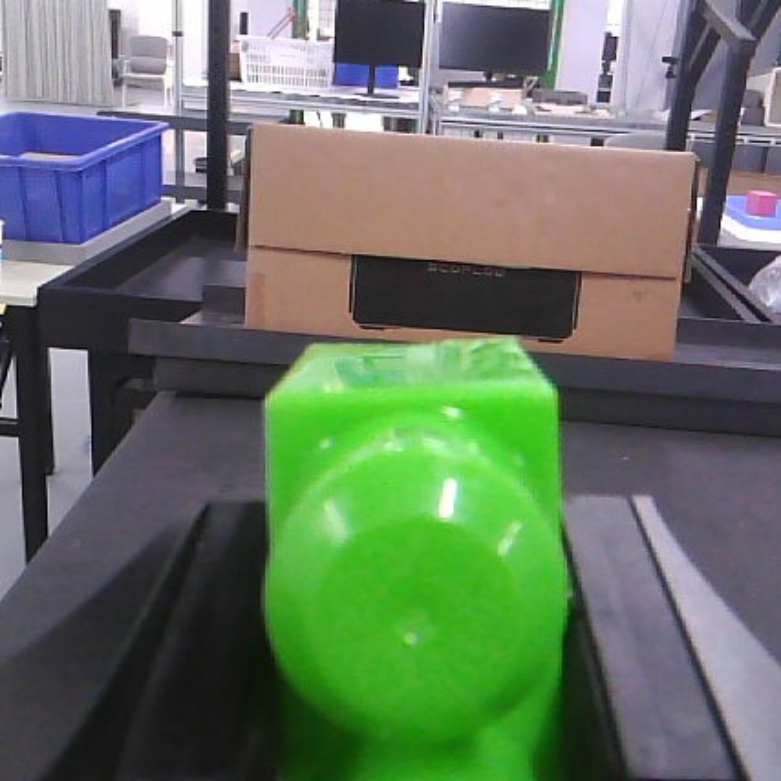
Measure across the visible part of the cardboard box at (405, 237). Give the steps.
True span ≈ 44.6 cm
Edges: (251, 227), (683, 257)
Span in the image = sqrt((683 - 251)^2 + (257 - 227)^2) = 433 px
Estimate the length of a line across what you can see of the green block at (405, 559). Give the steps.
True span ≈ 2.6 cm
Edges: (271, 559), (564, 559)
Span in the image = 564 - 271 = 293 px
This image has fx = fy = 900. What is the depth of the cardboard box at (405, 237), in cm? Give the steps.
Distance from the camera = focal length * true span / span in the image = 900 * 44.6 / 433 = 92.7 cm
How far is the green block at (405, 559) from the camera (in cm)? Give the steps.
Distance from the camera = focal length * true span / span in the image = 900 * 2.6 / 293 = 8.0 cm
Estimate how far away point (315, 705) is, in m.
0.08
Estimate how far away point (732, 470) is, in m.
0.88
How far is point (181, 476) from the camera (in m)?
0.80
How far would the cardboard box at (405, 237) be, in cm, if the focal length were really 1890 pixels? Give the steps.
Distance from the camera = focal length * true span / span in the image = 1890 * 44.6 / 433 = 194.7 cm
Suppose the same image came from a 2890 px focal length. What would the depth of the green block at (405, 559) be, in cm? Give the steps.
Distance from the camera = focal length * true span / span in the image = 2890 * 2.6 / 293 = 25.6 cm
